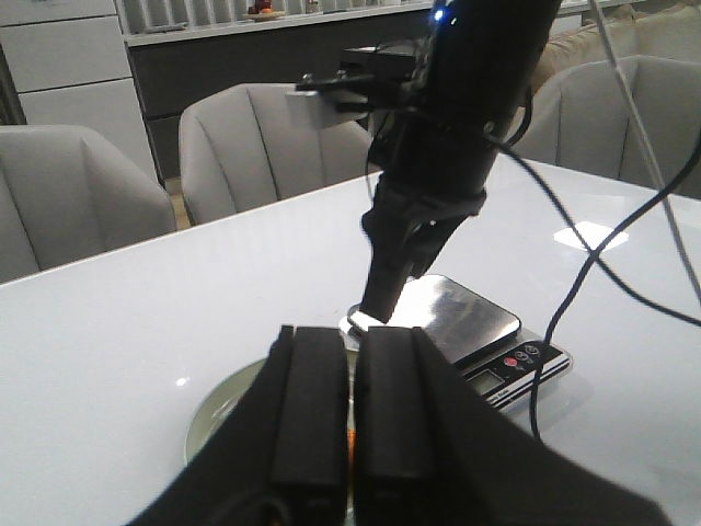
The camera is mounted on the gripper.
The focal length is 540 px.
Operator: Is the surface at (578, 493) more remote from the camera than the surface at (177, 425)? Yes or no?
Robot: no
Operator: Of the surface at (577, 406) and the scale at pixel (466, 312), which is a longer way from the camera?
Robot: the scale at pixel (466, 312)
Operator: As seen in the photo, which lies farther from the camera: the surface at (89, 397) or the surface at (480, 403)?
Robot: the surface at (89, 397)
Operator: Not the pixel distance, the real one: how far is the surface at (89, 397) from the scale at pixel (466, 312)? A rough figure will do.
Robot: 39 cm
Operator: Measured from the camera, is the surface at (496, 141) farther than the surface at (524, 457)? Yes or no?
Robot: yes
